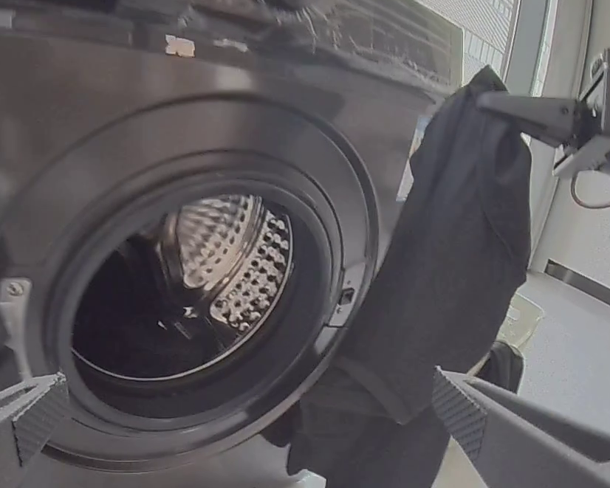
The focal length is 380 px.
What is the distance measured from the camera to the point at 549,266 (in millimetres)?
2131

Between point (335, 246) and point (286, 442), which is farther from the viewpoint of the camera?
point (286, 442)

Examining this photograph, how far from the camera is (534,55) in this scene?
1835mm

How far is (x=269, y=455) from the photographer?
0.586 m

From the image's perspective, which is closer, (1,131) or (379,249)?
(1,131)

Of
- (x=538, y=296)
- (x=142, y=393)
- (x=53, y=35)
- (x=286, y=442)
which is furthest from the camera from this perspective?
(x=538, y=296)

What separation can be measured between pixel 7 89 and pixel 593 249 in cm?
250.0

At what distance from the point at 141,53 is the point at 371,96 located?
0.777 ft

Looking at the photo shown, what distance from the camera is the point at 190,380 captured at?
1.618 feet

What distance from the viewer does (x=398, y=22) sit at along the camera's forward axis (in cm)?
36.0

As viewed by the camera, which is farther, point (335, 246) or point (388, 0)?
point (335, 246)

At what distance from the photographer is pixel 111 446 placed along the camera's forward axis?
14.83 inches

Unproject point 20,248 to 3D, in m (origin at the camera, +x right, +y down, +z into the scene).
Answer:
(-0.208, 0.009, 0.238)

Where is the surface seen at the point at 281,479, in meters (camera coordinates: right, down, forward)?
(-0.031, 0.437, 0.664)

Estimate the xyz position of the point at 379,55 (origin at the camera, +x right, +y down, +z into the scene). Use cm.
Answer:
(7.8, -18.3, 35.2)

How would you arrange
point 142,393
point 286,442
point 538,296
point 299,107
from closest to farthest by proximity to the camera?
point 299,107 → point 142,393 → point 286,442 → point 538,296

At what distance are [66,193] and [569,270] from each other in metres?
2.482

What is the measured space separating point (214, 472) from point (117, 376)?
212mm

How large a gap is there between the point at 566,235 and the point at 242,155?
7.435 ft

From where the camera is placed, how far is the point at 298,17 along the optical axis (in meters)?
0.281

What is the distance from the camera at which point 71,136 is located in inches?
8.84

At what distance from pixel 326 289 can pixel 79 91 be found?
354 mm

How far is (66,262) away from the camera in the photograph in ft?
0.871
